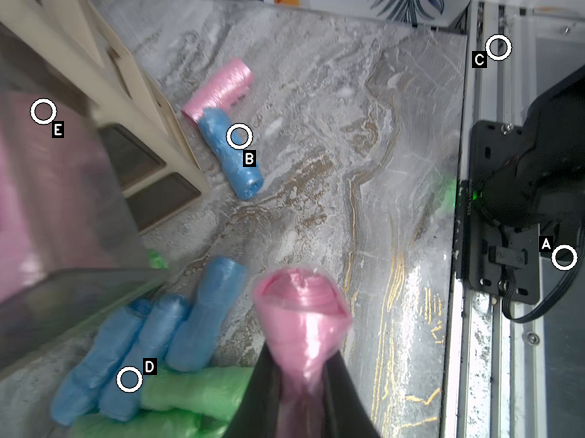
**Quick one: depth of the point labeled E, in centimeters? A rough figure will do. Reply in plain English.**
It's roughly 12 centimeters from the lens.

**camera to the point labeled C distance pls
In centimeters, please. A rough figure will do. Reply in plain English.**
I'd estimate 33 centimeters.

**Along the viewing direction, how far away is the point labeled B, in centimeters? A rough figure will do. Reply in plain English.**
Maybe 31 centimeters.

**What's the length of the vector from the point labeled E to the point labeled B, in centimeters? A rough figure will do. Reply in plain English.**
Around 20 centimeters.

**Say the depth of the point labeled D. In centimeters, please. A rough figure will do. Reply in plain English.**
Roughly 24 centimeters.

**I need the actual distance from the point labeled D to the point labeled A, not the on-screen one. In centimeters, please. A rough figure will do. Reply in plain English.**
It's about 43 centimeters.

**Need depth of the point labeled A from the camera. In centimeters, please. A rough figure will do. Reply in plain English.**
I'd say 24 centimeters.

